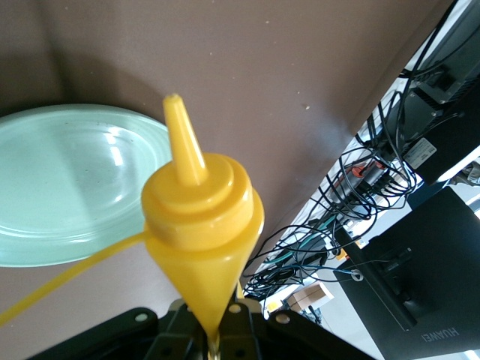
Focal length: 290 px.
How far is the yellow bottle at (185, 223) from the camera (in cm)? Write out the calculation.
Physical span ≈ 4.9 cm
Endpoints: (148, 250), (249, 180)
Apparent span = sqrt((249 - 148)^2 + (250 - 180)^2) = 123 px
Depth = focal length * physical span / apparent span = 290 * 4.9 / 123 = 11.6 cm
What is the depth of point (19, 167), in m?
0.213
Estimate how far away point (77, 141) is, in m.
0.220
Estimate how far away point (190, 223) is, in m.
0.106
